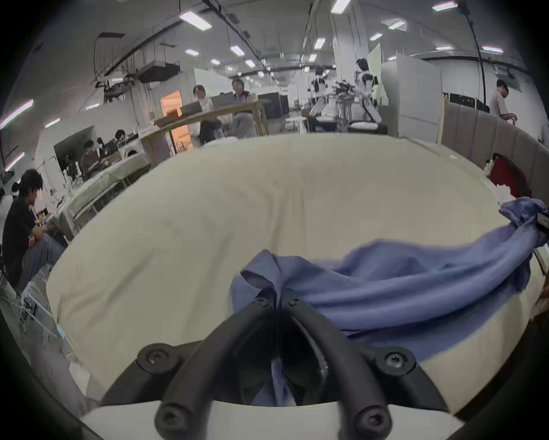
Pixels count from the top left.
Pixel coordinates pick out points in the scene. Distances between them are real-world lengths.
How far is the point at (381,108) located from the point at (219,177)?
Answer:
The segment joining the point at (381,108) and the point at (219,177) has a length of 384.4 cm.
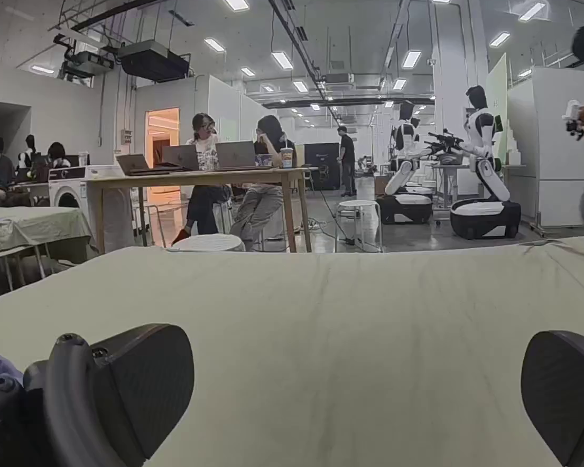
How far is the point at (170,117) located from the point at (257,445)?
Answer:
The segment joining the point at (170,117) and the point at (257,445) has a length of 805.3 cm.
